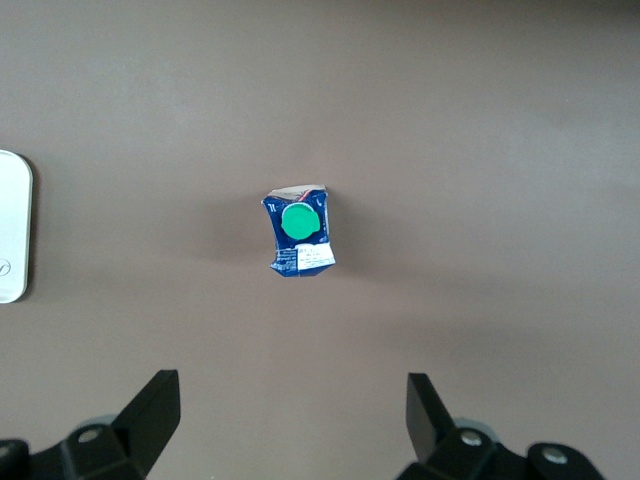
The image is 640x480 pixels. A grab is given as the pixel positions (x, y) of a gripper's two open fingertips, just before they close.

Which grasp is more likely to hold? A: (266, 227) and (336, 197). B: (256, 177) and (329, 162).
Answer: A

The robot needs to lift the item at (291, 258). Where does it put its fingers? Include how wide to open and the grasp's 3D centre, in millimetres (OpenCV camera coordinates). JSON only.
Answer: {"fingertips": [[266, 237], [338, 226]], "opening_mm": 72, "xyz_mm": [-20, -9, 381]}

